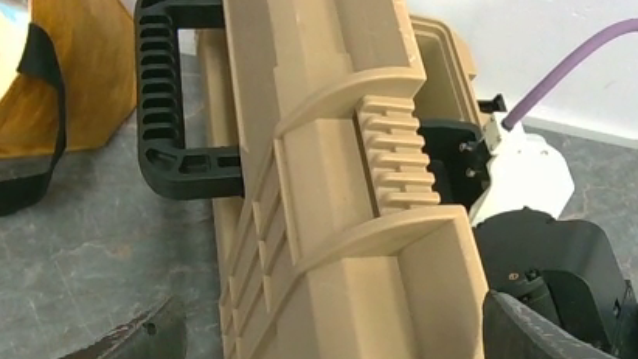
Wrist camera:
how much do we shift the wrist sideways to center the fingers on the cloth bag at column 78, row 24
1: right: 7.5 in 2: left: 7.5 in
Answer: 2
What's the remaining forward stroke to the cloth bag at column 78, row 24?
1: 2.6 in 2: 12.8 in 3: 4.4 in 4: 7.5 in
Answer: 2
